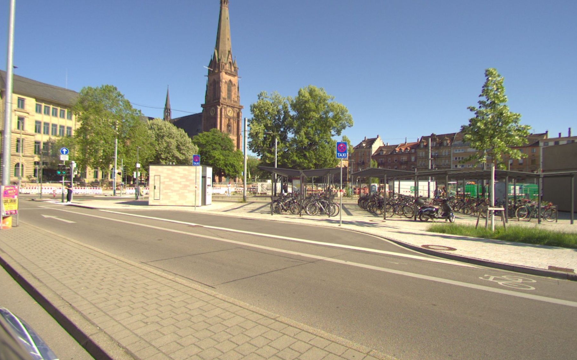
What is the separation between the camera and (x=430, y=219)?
50.6ft

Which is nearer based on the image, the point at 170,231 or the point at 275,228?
the point at 170,231

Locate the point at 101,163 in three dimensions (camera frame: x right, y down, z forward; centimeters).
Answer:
(-3648, -315, 6120)

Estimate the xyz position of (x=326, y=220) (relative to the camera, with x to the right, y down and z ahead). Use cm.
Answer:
(179, 188, 1534)

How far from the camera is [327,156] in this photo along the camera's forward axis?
191 feet

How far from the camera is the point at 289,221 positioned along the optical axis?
542 inches

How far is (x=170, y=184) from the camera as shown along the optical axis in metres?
22.1

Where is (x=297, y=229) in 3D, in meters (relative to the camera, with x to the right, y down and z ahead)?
(0.31, 1.72, 11.31)

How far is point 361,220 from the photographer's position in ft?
51.7

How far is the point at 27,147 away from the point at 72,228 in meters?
72.1

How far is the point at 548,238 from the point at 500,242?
1635 mm

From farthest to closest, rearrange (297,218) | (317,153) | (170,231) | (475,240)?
(317,153), (297,218), (170,231), (475,240)

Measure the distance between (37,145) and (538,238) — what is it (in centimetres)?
8932

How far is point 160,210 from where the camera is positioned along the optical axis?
62.1 ft

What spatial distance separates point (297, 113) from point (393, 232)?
2135 inches

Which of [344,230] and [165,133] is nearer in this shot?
[344,230]

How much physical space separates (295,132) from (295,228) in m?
56.9

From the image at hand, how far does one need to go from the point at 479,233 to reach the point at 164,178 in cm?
1886

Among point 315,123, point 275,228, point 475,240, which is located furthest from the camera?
point 315,123

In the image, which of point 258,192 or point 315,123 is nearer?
point 258,192

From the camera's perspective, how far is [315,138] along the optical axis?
57.5 m

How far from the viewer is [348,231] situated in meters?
11.1

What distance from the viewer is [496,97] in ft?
37.6
